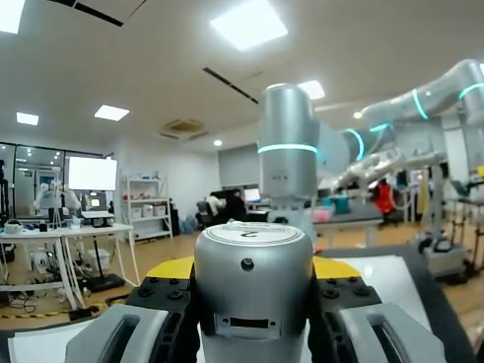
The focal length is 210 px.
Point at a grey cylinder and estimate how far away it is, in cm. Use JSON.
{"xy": [288, 126], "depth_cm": 31.4}
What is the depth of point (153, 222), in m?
4.554
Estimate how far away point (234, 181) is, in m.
5.757
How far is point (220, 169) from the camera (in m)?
5.969
